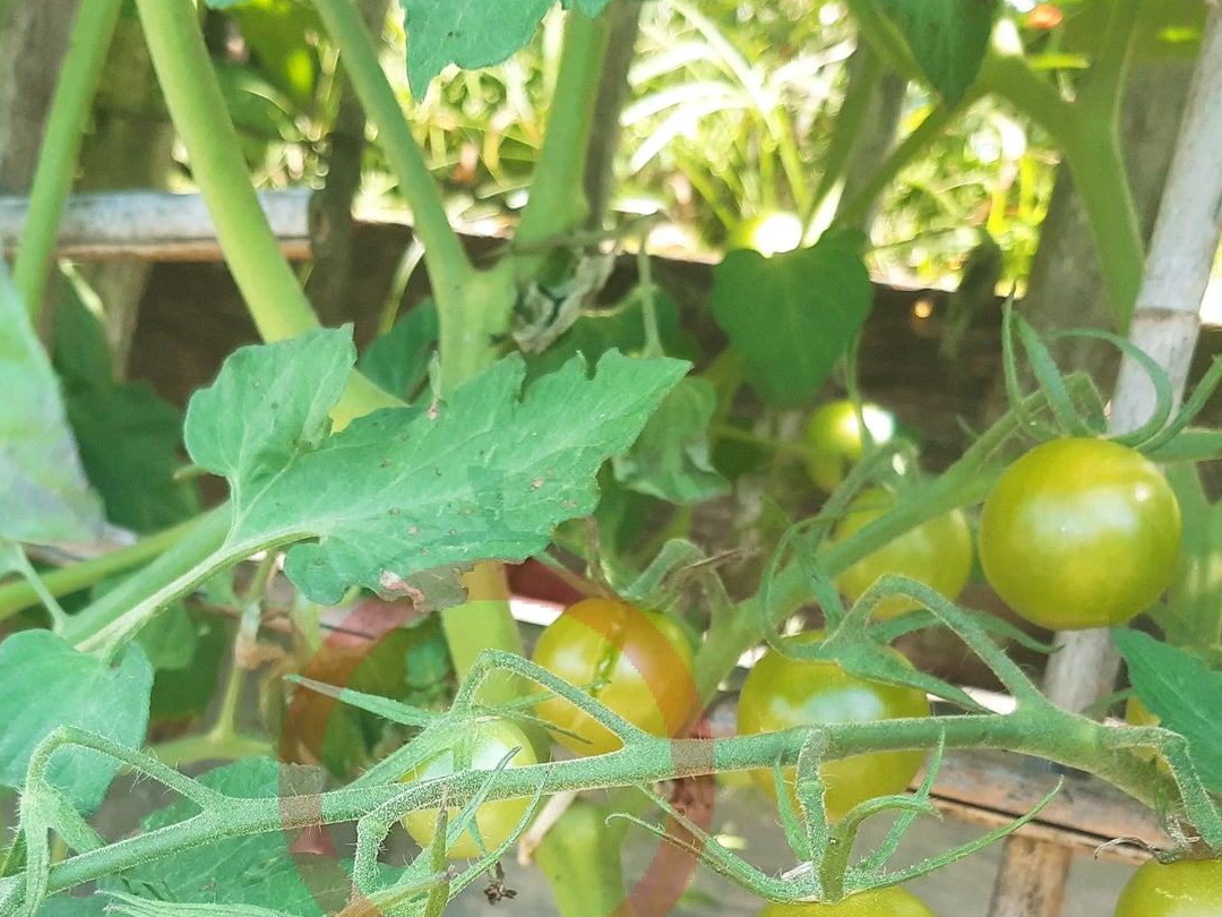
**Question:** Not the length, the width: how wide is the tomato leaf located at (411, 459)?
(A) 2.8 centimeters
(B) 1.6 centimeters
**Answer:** A

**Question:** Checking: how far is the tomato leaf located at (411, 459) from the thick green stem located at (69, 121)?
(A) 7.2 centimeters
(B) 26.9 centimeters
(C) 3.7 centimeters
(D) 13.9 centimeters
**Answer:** D

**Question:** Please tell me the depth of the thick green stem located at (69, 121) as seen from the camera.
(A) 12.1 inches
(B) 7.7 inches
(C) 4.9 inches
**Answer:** A

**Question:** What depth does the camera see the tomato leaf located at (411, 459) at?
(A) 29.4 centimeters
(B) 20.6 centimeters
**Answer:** B

